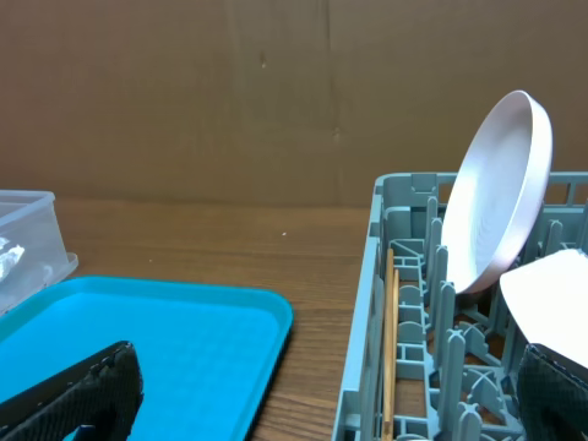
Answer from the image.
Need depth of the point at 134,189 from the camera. 30 inches
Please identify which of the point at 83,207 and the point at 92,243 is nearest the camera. the point at 92,243
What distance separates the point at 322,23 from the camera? 21 inches
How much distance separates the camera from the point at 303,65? 22 inches
